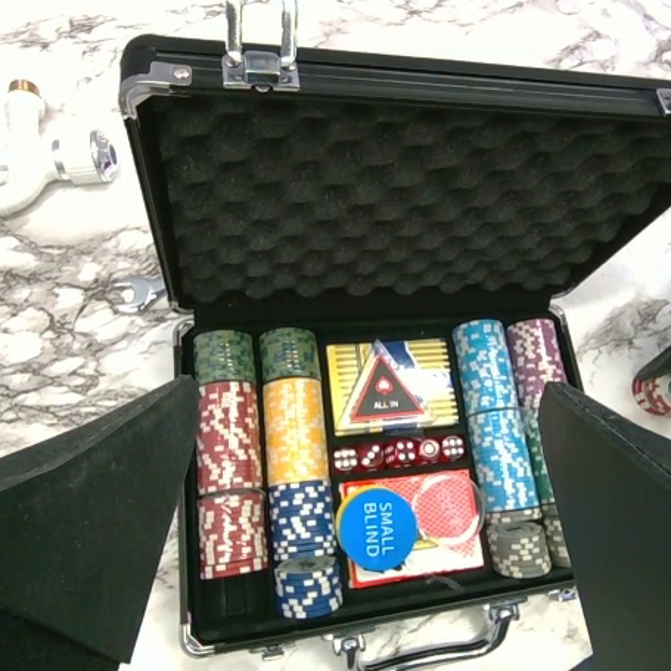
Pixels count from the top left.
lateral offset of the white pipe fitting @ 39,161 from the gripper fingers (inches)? left 9.9 in
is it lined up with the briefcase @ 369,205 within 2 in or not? nope
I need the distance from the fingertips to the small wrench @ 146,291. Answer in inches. 12.9 in
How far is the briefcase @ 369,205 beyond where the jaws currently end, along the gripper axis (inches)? 6.9 in
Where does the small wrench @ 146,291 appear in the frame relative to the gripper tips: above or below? above
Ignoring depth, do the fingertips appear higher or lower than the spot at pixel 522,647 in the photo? higher
